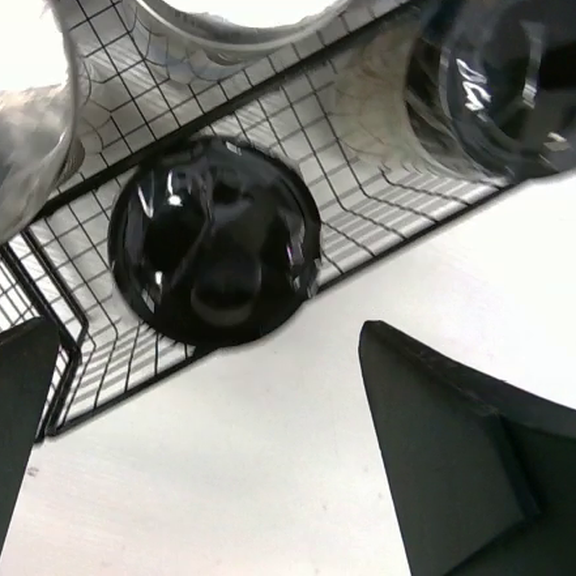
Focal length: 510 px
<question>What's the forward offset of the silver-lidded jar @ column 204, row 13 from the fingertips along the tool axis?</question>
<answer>0.012 metres</answer>
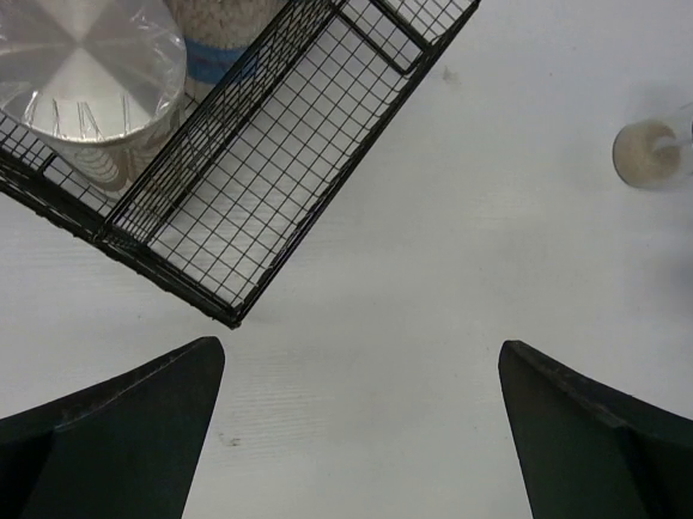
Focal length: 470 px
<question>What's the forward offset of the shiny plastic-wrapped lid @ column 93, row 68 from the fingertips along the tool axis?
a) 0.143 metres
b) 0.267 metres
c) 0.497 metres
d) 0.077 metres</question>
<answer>d) 0.077 metres</answer>
